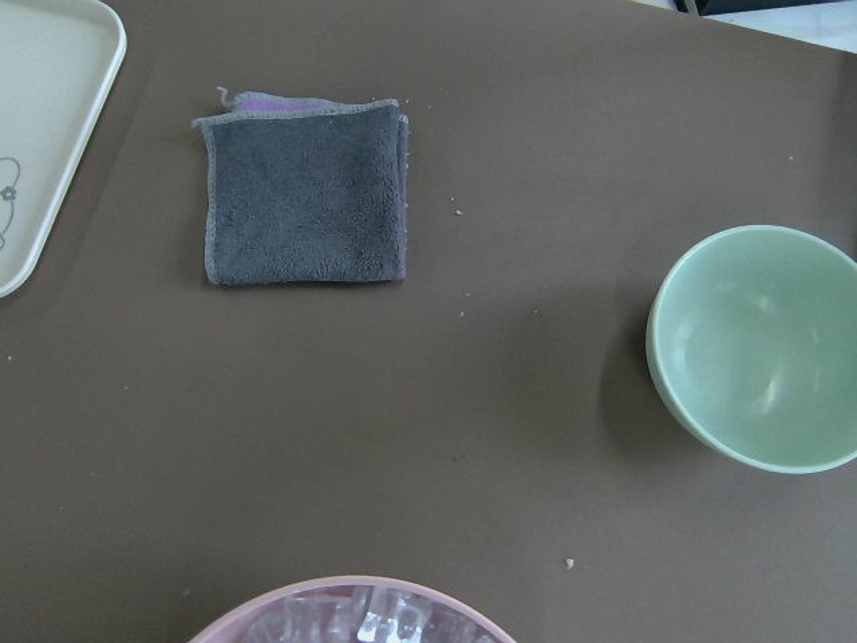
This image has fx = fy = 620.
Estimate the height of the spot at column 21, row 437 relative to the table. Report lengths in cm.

0.0 centimeters

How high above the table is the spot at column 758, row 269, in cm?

3.7 centimeters

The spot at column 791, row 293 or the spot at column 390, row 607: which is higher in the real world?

The spot at column 390, row 607

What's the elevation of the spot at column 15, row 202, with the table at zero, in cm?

0.0 centimeters

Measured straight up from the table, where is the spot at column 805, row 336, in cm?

2.4 centimeters

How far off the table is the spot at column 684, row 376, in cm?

1.6 centimeters

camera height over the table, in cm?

37.5 centimeters

